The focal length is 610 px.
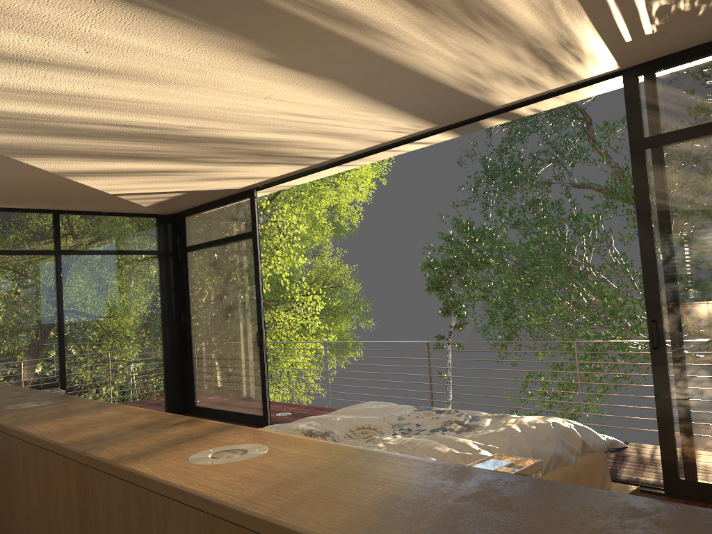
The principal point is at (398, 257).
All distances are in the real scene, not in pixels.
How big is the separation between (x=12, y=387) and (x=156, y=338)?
200 inches

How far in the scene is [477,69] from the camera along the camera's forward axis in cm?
297

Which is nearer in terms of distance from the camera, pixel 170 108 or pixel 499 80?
pixel 170 108

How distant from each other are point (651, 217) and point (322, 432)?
2189 millimetres

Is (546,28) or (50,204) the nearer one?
(546,28)

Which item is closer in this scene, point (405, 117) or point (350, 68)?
point (350, 68)

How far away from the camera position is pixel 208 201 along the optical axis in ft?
22.9

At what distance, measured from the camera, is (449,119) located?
431 cm

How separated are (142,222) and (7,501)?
6.36 meters

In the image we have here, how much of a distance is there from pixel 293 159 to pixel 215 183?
3.27 ft

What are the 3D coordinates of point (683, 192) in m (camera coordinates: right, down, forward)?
(1.58, -0.36, 3.41)

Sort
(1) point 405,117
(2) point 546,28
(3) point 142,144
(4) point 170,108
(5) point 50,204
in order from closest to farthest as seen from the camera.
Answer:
1. (2) point 546,28
2. (4) point 170,108
3. (3) point 142,144
4. (1) point 405,117
5. (5) point 50,204

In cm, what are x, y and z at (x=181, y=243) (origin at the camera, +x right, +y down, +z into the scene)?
(-272, -18, 770)

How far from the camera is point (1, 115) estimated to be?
2295 millimetres

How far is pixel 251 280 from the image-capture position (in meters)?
6.53

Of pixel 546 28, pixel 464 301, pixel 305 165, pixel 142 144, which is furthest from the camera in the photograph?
pixel 464 301

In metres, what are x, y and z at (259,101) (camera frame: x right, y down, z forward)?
(-0.64, -0.71, 2.81)

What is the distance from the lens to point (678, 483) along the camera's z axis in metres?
3.43

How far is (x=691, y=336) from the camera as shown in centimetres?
338

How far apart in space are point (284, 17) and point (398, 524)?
5.15ft

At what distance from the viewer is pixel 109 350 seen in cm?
709

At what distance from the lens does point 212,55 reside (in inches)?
81.1

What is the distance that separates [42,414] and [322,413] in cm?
525
